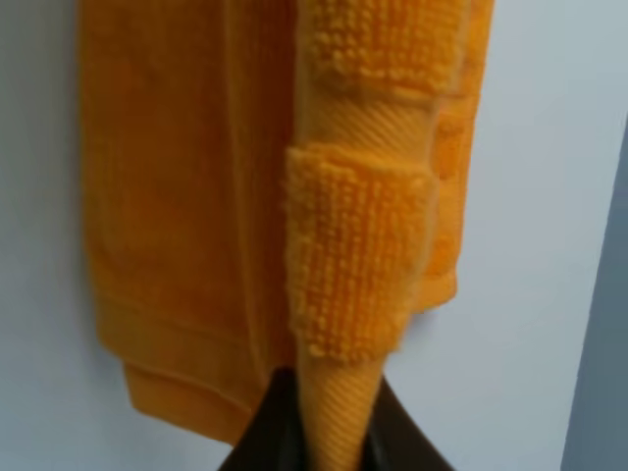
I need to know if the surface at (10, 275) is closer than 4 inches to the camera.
no
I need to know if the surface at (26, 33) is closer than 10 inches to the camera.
yes
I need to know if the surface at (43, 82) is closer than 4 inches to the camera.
no
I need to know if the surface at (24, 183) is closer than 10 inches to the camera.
yes
